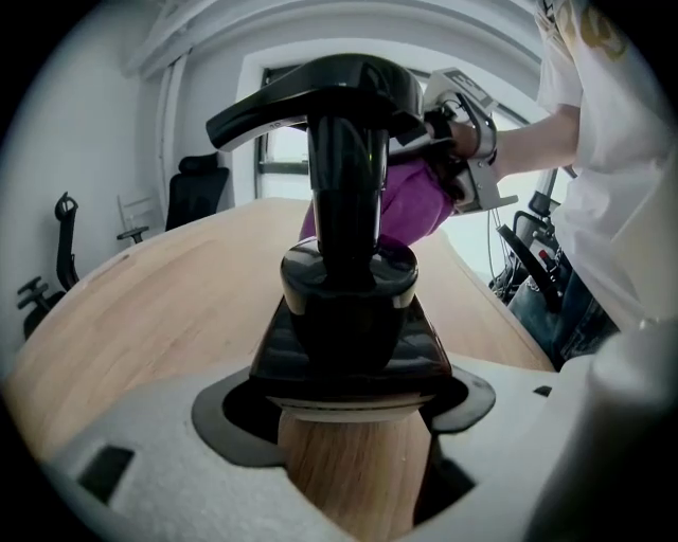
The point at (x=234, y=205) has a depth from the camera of 41.0 in.
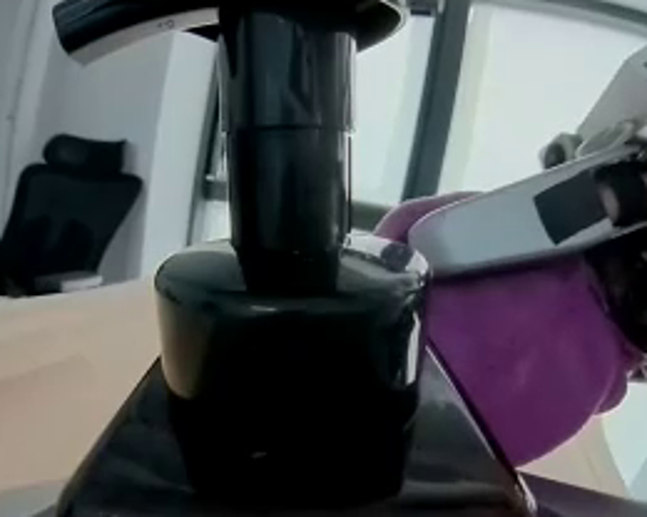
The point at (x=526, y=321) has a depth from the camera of 5.5 in.
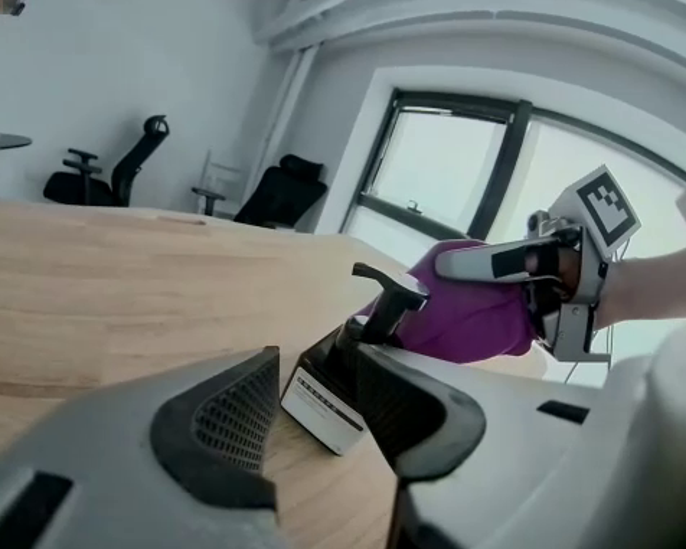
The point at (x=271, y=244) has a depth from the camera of 18.9 in.
